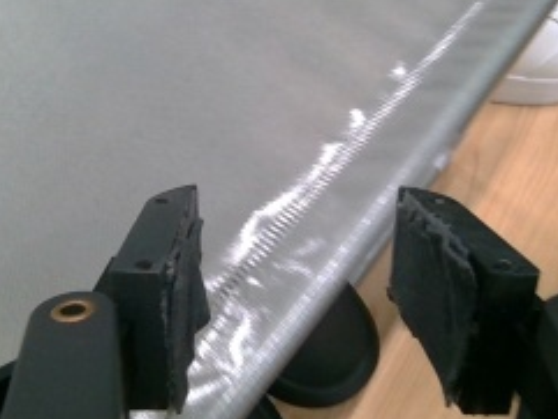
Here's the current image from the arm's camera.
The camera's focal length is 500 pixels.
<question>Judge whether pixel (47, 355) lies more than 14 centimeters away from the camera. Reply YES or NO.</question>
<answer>NO</answer>
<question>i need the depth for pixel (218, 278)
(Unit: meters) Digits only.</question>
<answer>0.150</answer>
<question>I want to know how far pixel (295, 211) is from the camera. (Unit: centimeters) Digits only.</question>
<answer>16.7</answer>
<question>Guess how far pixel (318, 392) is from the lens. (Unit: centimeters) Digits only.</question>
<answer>28.3</answer>
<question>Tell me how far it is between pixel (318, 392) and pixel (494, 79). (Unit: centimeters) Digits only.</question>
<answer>18.4</answer>
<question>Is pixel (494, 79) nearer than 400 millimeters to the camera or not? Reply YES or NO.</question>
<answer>YES</answer>
